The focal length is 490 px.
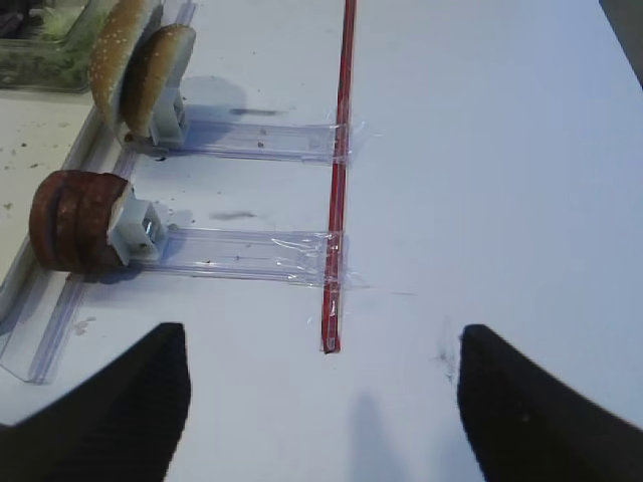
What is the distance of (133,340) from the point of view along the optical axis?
299 millimetres

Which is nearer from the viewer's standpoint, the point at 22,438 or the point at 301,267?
the point at 22,438

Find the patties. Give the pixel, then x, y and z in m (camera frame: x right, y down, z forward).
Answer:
(68, 221), at (-0.144, -0.003, 0.279)

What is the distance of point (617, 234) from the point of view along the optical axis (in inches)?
13.68

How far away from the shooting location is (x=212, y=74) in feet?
1.467

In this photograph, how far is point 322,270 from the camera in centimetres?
32.8

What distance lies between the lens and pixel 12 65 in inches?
16.15

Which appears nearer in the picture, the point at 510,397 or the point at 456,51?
the point at 510,397

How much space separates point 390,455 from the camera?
0.263 meters

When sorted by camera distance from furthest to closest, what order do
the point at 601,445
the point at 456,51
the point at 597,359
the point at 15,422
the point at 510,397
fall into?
the point at 456,51 > the point at 597,359 > the point at 15,422 > the point at 510,397 > the point at 601,445

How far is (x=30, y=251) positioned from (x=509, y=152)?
352mm

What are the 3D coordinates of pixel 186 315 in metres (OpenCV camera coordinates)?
(-0.086, 0.056, 0.308)

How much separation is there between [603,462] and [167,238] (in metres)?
0.312

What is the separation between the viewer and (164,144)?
385mm

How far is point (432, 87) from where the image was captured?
44.0 cm

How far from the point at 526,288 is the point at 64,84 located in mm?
399

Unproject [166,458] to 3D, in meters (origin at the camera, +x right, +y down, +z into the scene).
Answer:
(-0.034, 0.050, 0.105)

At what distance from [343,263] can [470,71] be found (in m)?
0.240
